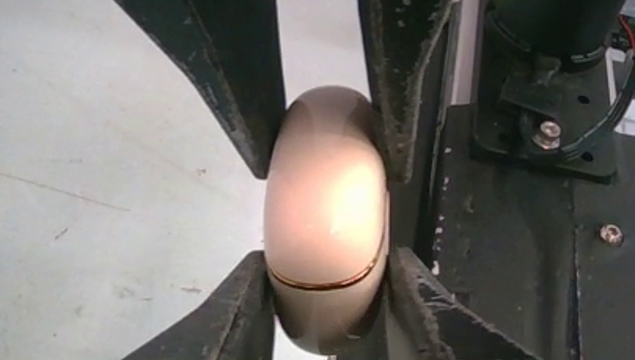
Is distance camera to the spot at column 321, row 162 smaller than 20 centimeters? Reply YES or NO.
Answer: YES
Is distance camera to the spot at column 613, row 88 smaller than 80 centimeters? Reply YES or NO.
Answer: YES
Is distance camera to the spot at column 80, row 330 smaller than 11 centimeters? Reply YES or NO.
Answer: NO
